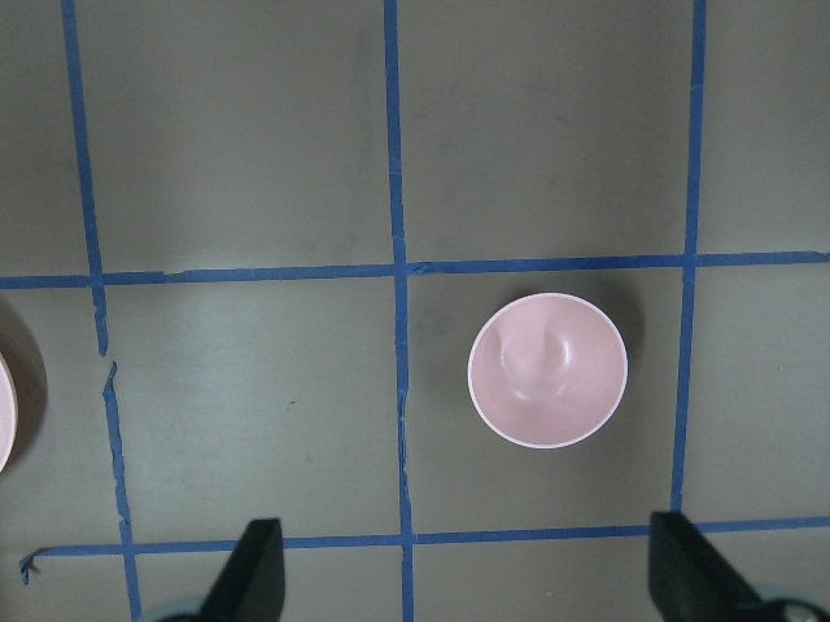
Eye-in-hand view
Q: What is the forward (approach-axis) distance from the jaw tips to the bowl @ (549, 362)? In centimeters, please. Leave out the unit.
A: 33.7
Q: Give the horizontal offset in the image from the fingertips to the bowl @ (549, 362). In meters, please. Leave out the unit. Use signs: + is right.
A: 0.093
